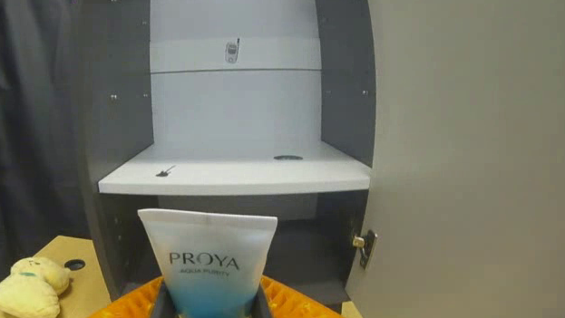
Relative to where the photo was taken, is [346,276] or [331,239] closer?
[346,276]

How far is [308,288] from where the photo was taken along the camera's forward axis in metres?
0.386

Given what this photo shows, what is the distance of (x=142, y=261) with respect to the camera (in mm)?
415

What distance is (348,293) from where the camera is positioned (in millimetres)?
365

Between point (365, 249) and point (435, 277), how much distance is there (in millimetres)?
134

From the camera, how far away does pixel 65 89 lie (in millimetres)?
711

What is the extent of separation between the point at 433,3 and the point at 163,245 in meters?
0.279

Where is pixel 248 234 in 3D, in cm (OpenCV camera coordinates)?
(-1.1, 2.9, 9.8)

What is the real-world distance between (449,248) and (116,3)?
0.511 m

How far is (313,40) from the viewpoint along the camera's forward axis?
1.821ft

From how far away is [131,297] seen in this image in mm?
106

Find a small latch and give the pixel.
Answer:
(363, 246)

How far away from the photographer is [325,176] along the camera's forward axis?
13.79 inches

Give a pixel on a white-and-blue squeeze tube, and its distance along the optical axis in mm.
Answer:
(209, 278), 105 mm

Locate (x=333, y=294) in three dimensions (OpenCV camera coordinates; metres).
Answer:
(0.080, 0.213, 0.370)

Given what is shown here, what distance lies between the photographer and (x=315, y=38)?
0.555 metres

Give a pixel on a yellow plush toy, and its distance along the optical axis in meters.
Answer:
[30, 288], 0.320 meters

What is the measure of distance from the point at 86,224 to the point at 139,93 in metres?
0.585

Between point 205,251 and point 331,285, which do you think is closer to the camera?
point 205,251

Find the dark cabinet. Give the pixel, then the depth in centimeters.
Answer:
(114, 50), 33.5 centimeters

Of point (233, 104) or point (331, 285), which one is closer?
point (331, 285)
